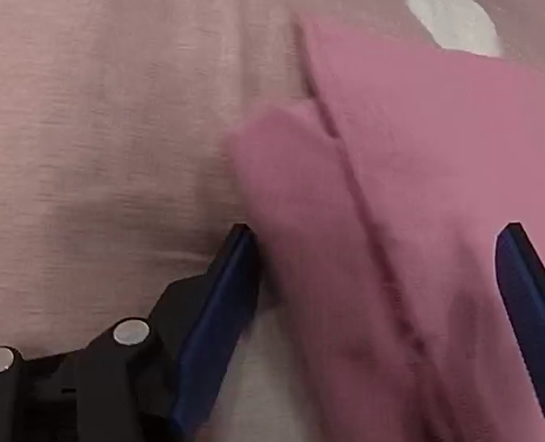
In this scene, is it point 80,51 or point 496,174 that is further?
point 496,174

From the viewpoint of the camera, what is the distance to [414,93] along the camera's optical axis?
0.164 metres

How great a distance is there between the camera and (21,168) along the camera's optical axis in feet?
0.331

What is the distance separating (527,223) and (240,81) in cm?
11.0

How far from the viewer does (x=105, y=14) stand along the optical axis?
0.410 feet

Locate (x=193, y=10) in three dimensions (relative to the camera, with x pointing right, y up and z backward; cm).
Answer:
(-2.6, 6.3, -14.1)

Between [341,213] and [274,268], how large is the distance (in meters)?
0.025

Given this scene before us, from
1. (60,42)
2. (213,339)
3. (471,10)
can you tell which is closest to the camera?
(213,339)

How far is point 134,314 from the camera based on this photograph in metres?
0.101

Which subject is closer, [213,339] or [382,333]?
[213,339]

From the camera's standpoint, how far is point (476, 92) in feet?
0.602

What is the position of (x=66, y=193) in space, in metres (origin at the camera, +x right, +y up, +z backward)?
(-0.046, 0.004, -0.104)

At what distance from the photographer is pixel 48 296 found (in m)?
0.094

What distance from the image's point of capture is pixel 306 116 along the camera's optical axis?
13.9 cm

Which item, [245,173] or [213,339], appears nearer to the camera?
[213,339]

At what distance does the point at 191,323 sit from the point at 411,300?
2.44 inches

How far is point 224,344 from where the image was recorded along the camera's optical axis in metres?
0.095

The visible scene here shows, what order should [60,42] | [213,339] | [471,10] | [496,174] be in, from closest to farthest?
[213,339]
[60,42]
[496,174]
[471,10]

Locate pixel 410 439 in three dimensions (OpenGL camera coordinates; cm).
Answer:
(3.0, -5.5, -11.1)

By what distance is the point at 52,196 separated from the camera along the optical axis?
0.335 feet

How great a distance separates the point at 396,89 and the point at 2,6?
12.8 centimetres

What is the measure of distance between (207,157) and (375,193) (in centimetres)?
4.6
